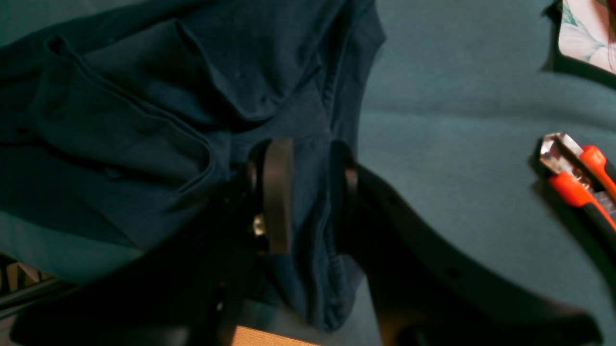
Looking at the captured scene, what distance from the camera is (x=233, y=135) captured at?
0.481ft

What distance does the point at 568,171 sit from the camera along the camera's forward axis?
0.491 feet

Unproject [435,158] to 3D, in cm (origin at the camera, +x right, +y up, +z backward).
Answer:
(8.0, 0.9, -16.5)

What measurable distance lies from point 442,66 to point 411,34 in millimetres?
27

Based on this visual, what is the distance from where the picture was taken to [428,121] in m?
0.165

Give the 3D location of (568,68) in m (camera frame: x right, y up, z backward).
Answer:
(0.152, 0.061, -0.151)

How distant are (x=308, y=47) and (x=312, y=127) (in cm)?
4.1

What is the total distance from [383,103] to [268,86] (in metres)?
0.074

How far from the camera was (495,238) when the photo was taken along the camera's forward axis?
0.536 feet

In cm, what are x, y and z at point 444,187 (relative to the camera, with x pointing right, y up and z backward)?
(8.6, -0.9, -16.6)

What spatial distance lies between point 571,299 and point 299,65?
21.5cm

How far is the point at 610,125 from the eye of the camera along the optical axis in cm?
14.9

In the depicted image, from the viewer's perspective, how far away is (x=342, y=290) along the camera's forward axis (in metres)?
0.149

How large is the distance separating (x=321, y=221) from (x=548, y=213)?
13.9 centimetres

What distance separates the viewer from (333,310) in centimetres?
15.2

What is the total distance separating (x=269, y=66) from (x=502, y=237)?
6.77 inches

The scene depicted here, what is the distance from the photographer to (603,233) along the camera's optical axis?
14.8 cm

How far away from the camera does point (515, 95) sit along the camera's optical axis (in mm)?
156
